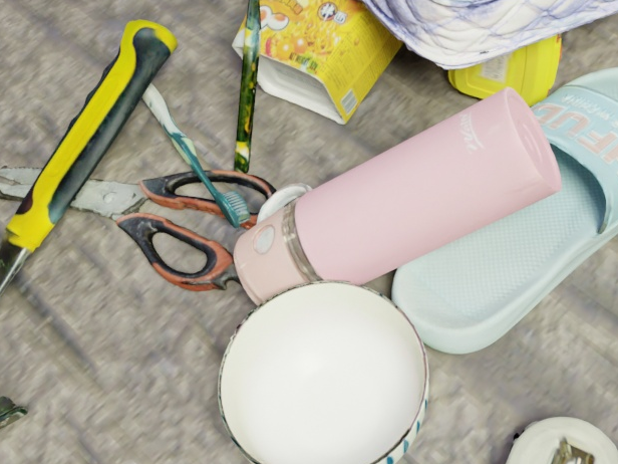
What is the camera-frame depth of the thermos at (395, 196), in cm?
55.1
